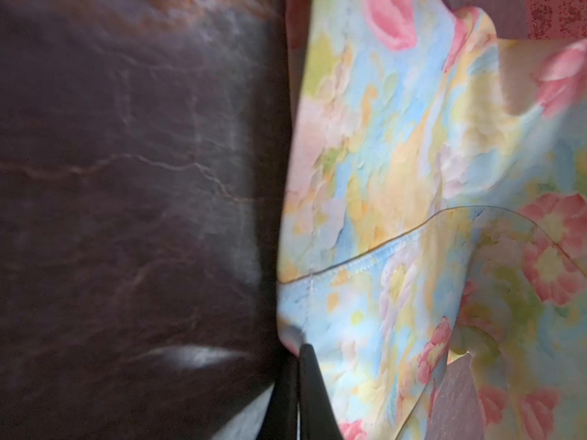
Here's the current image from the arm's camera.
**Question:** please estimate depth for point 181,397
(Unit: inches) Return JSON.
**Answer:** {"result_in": 3}

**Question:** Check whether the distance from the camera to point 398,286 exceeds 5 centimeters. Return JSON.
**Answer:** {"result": true}

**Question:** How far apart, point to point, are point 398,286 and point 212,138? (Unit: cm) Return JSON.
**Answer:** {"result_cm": 12}

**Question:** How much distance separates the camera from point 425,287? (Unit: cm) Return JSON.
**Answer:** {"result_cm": 16}

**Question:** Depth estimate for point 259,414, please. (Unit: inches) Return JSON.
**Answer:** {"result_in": 4}

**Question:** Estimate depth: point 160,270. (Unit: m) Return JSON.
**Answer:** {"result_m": 0.06}

